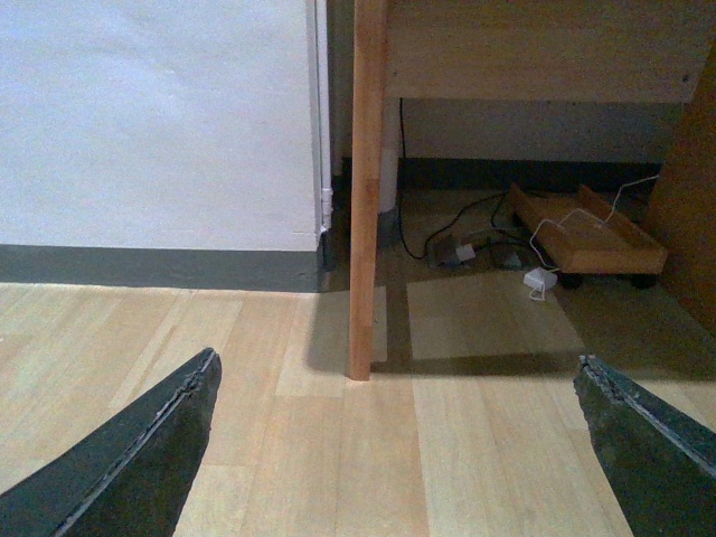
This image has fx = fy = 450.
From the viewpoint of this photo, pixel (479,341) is 91.5 cm away.
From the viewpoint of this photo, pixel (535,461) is 66.7 cm away.
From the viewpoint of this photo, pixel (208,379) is 9.2 cm away.
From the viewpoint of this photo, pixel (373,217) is 65.7 cm away.
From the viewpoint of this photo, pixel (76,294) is 106.2 cm away.
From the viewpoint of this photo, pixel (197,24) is 80.0 cm away.
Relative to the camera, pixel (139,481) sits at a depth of 7.0 cm.
